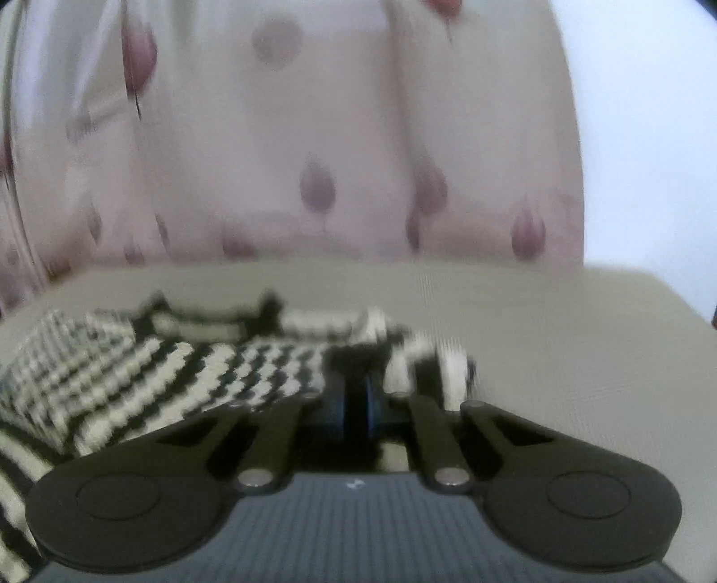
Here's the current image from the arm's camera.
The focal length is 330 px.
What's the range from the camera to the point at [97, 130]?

About 44.0 centimeters

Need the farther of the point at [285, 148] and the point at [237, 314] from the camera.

The point at [285, 148]

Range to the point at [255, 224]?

About 47.6 centimeters

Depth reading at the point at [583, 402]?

About 18.3 centimeters

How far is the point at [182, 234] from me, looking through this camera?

About 49.0 centimeters

